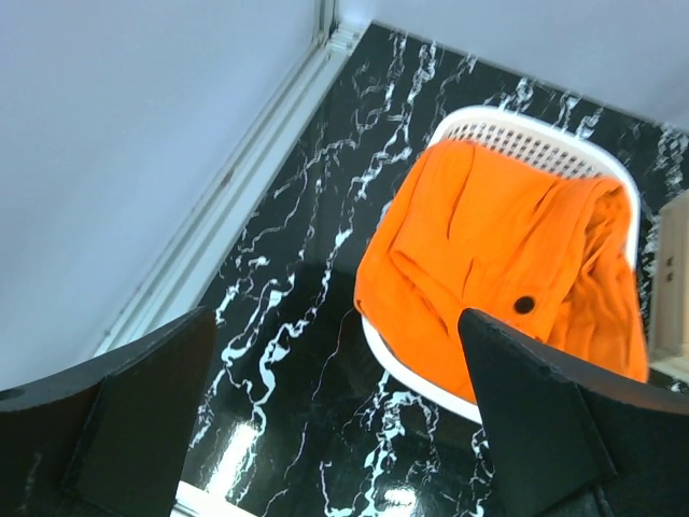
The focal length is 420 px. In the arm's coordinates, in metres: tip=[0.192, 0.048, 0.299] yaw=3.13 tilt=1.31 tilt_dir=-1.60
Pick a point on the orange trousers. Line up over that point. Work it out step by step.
Orange trousers: at (512, 241)
Going straight down, the gripper lands at: (318, 410)
Error right in the picture: about 0.204 m
Error up in the picture: about 0.173 m
Picture right, in the arm's axes = (cos(yaw), sin(yaw)) = (cos(3.13), sin(3.13)) = (-1.000, 0.012)
Picture up, in the arm's axes = (-sin(yaw), cos(yaw)) = (-0.012, -1.000)
Move = error right * picture right + error up * picture up = 0.204 * (-1.000, 0.012) + 0.173 * (-0.012, -1.000) = (-0.206, -0.171) m
New position = tip + move = (0.192, 0.048) + (-0.206, -0.171) = (-0.014, -0.123) m
Length of the move = sqrt((-0.206)^2 + (-0.171)^2) = 0.268 m
Already lined up (within 0.02 m)? 0.268 >= 0.02, so no
